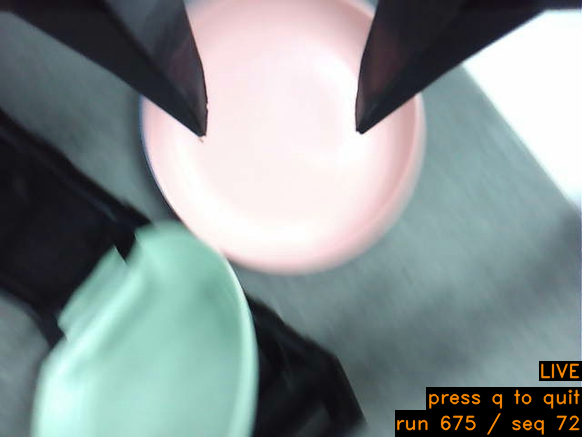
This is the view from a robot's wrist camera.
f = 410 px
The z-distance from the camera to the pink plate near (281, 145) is 328 millimetres.
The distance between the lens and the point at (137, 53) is 77 millimetres.
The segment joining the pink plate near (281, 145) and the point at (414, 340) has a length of 236 millimetres.
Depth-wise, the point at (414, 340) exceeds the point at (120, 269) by 95 millimetres.
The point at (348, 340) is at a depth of 397 millimetres.
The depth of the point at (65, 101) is 303 millimetres.
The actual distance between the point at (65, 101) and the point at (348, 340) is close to 317 millimetres.
